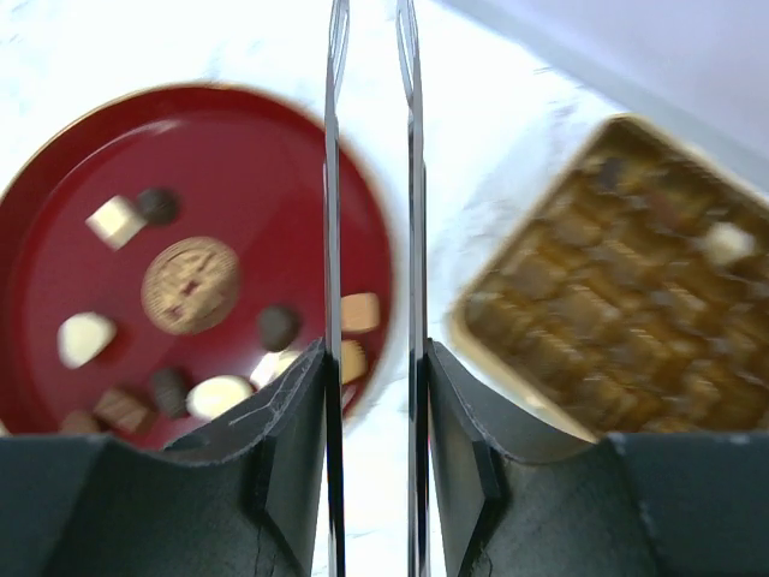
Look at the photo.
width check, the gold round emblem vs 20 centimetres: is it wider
no
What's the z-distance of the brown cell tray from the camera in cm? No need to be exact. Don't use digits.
thirty-two centimetres
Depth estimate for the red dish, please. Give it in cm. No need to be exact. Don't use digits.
thirty-six centimetres
